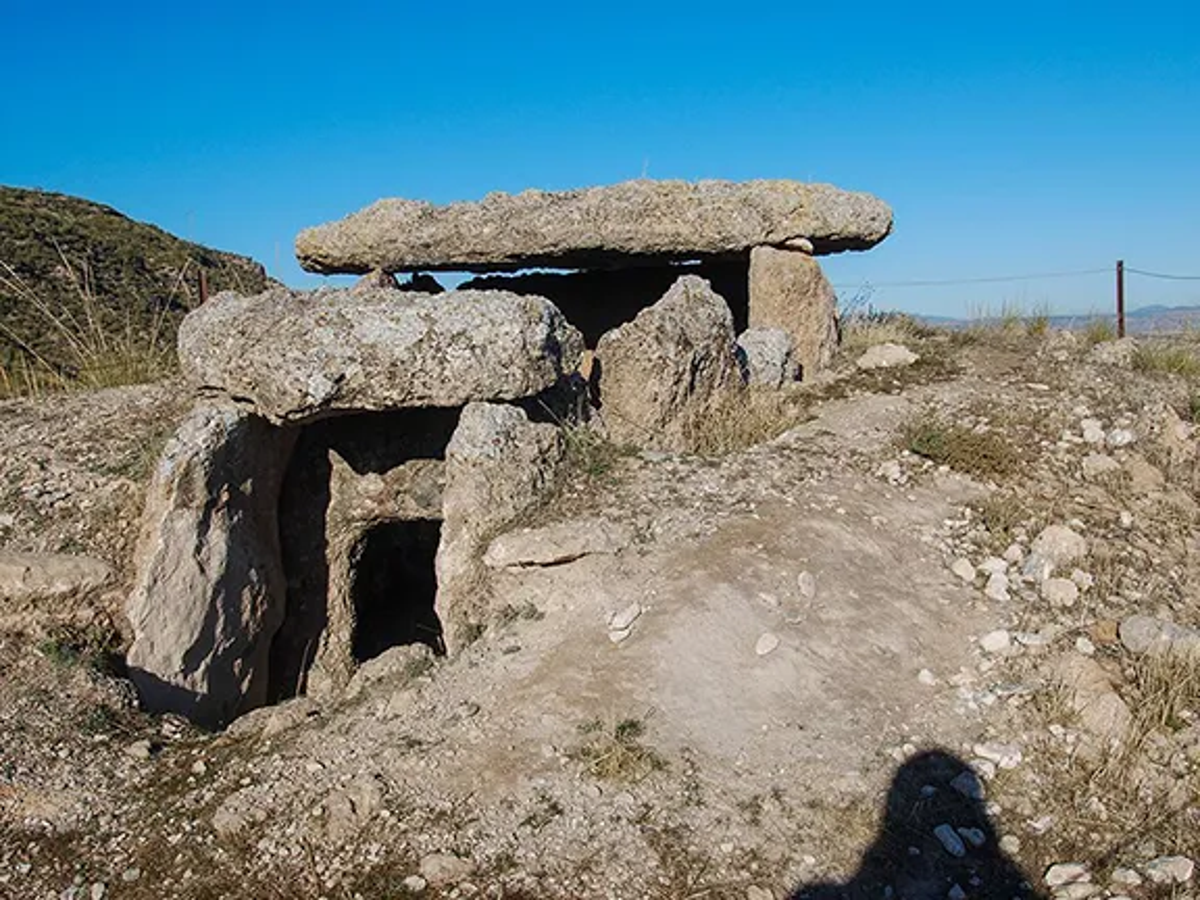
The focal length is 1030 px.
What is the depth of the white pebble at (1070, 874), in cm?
372.9
